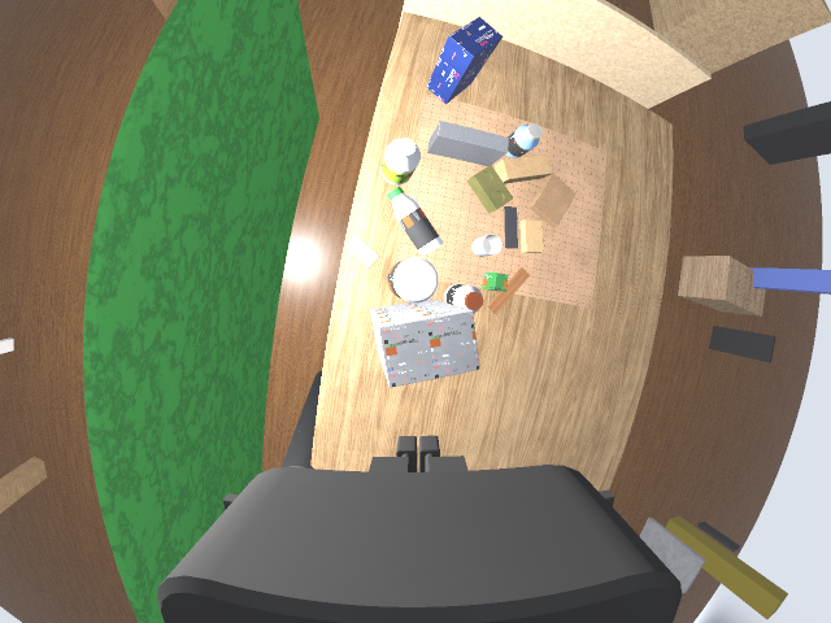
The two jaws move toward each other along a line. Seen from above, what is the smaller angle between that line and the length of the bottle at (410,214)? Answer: Around 57 degrees
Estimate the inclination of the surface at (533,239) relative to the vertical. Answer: Around 89 degrees
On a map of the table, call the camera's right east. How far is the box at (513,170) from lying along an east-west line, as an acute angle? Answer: Around 14 degrees
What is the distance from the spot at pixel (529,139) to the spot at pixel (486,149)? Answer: Around 3.6 inches
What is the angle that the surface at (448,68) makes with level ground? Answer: Around 90 degrees
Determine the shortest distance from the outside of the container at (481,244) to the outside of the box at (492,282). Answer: Around 1.3 inches
